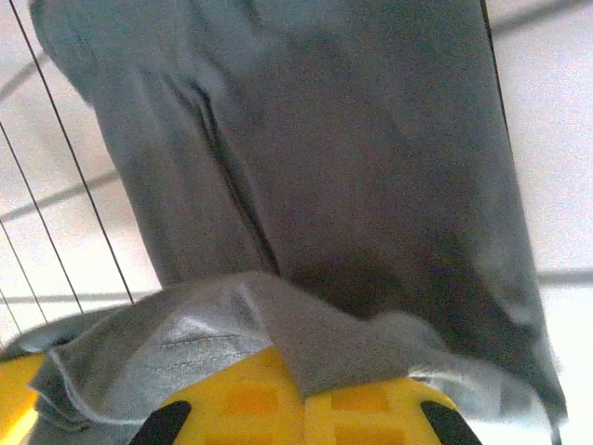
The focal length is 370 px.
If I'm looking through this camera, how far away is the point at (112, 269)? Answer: 0.322 m.
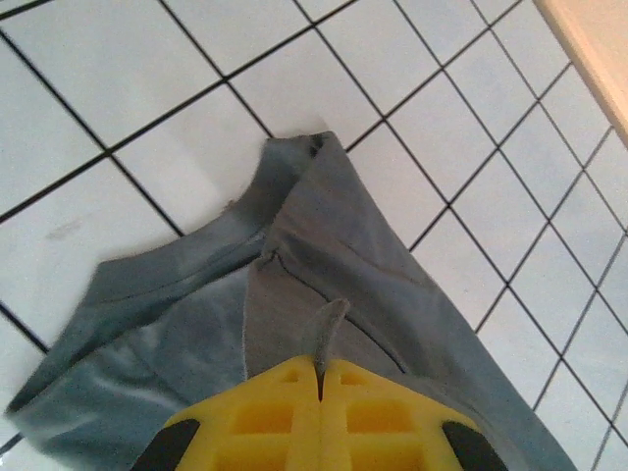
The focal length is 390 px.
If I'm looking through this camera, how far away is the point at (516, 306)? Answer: 0.374 m.
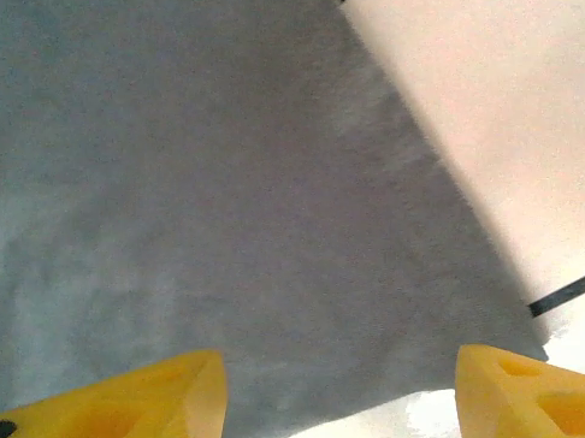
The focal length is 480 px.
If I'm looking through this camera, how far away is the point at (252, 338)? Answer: 0.181 m.
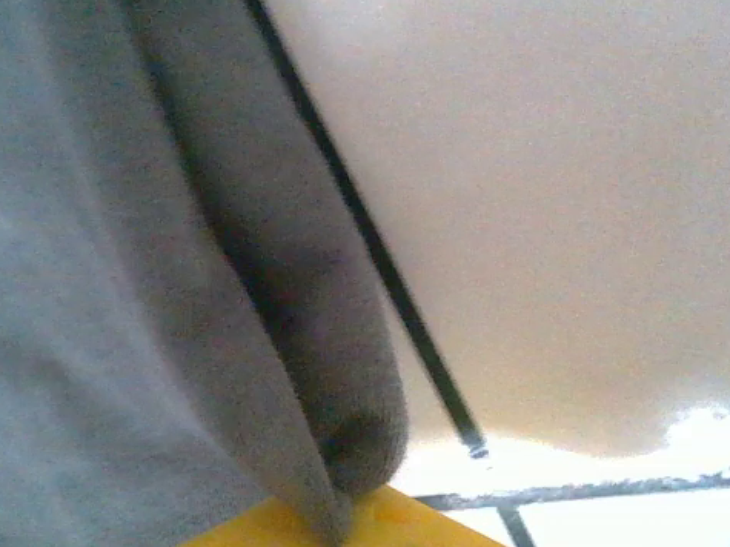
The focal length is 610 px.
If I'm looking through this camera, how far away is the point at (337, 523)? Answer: 0.076 m.
